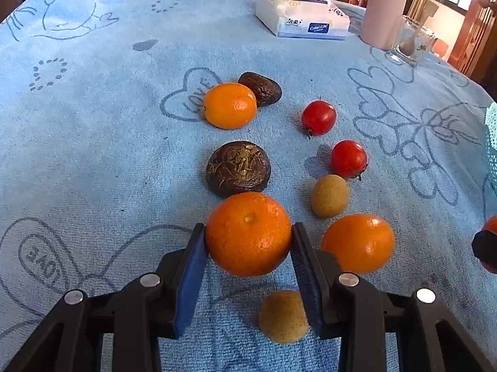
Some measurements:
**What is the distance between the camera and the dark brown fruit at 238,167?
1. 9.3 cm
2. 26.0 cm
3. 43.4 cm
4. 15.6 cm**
4

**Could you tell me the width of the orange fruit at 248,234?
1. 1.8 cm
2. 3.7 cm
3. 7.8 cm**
2

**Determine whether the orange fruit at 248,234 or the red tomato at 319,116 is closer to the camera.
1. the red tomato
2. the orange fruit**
2

